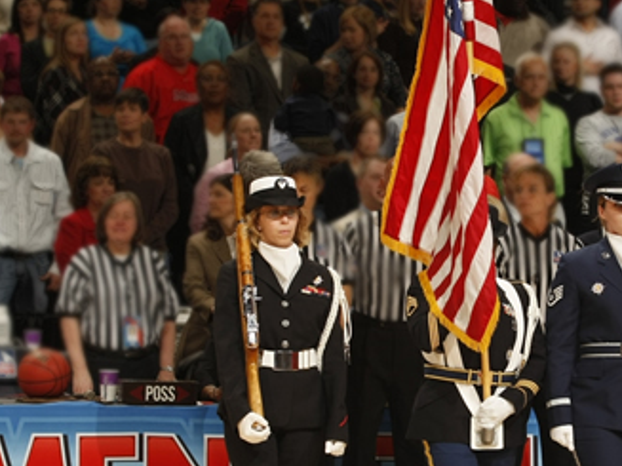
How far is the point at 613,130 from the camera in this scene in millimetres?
14409

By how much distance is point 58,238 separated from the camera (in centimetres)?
1313

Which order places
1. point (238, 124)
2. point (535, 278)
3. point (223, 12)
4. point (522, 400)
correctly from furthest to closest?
point (223, 12) > point (238, 124) > point (535, 278) > point (522, 400)

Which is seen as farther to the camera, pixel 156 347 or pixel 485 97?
pixel 156 347

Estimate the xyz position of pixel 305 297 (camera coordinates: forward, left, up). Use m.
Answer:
(9.24, 0.03, -0.30)

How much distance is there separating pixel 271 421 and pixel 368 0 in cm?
758

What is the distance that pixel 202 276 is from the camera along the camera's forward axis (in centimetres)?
1136

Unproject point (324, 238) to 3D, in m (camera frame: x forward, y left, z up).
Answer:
(11.41, -0.08, -0.03)

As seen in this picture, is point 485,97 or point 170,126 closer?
point 485,97

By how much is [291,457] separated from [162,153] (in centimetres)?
497

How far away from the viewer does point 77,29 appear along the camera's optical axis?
14824 millimetres

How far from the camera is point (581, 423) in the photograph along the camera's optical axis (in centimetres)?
892

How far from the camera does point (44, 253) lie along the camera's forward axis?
13.4 m

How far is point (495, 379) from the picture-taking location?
8.98m

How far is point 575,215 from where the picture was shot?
47.1 feet

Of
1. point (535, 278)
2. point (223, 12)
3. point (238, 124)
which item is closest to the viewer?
point (535, 278)

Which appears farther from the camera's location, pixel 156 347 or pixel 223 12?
pixel 223 12

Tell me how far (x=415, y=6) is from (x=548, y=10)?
1.74 metres

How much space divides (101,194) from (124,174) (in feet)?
2.41

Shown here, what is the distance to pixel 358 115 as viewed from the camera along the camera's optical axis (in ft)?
45.2

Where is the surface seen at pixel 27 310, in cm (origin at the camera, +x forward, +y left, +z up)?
(1326, 189, -52)

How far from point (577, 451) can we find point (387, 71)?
6.42 metres

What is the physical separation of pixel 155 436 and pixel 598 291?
8.28 feet
